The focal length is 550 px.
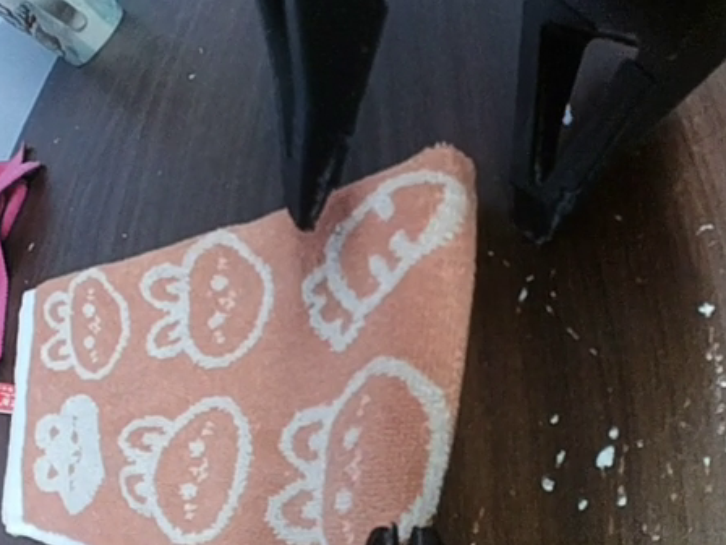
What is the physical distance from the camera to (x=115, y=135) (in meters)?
0.33

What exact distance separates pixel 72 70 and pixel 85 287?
36.9cm

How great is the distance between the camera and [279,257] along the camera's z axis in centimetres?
18.2

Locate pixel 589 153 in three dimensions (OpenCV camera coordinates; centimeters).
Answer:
(5.6, -3.0, 12.5)

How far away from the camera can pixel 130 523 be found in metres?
0.18

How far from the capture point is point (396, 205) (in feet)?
0.52

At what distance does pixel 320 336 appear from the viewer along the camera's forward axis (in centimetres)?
16.1

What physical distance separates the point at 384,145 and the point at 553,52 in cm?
7.3

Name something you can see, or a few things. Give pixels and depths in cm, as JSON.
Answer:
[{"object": "cloth", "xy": [290, 302], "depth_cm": 17.3}]

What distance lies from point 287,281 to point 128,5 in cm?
44.8

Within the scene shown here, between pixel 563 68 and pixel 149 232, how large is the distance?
8.00 inches

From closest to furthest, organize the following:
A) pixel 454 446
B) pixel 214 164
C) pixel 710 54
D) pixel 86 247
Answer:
1. pixel 710 54
2. pixel 454 446
3. pixel 214 164
4. pixel 86 247

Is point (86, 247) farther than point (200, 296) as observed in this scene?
Yes

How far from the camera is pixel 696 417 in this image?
4.26 inches

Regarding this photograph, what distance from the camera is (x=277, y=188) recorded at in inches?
8.52

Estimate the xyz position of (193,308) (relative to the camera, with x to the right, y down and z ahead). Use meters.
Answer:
(-0.063, 0.013, 0.195)

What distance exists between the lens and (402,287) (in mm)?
147

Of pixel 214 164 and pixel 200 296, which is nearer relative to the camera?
pixel 200 296
